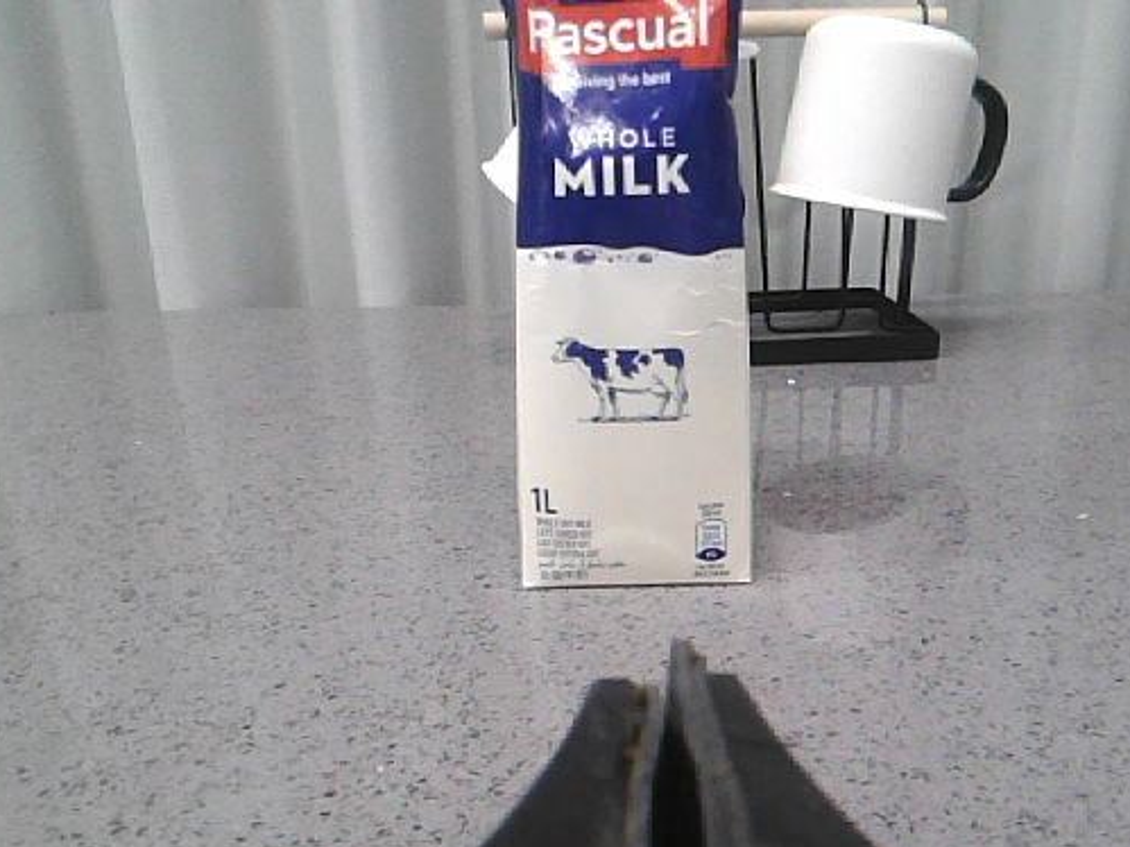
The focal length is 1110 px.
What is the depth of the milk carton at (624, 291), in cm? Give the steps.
Actual span: about 6.4 cm
Edge pixels: (517, 294), (744, 288)
Apparent span = sqrt((744 - 517)^2 + (294 - 288)^2) = 227 px
Distance = focal length * actual span / apparent span = 1110 * 6.4 / 227 = 31.3 cm
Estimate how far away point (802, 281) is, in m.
0.72
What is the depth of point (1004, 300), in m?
0.75
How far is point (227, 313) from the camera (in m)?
0.74
